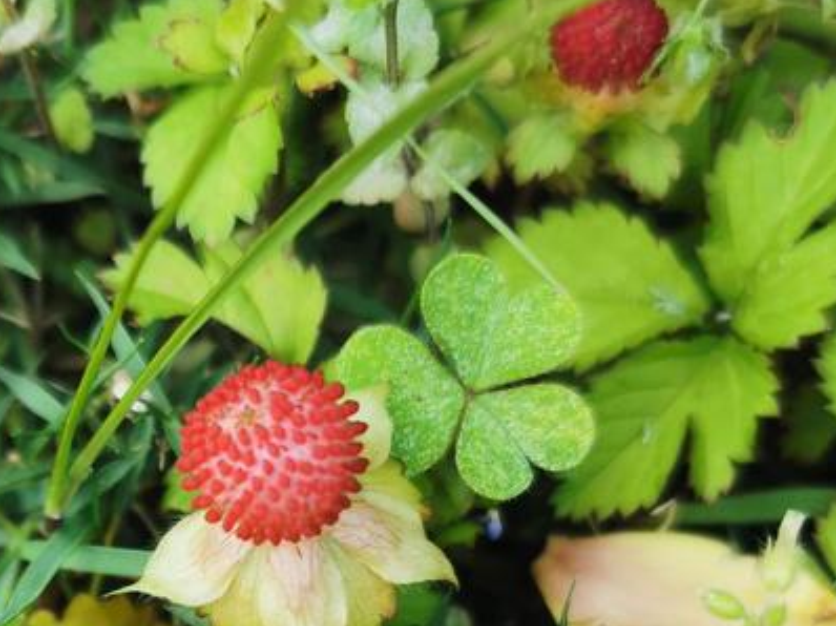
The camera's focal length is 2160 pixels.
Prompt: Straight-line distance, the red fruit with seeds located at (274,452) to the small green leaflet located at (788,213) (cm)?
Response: 4.5 cm

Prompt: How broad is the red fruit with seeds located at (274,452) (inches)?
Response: 0.4 in

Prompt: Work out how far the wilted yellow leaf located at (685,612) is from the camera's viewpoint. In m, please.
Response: 0.145 m

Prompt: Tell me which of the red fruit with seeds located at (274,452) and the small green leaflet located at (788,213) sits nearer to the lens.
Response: the red fruit with seeds

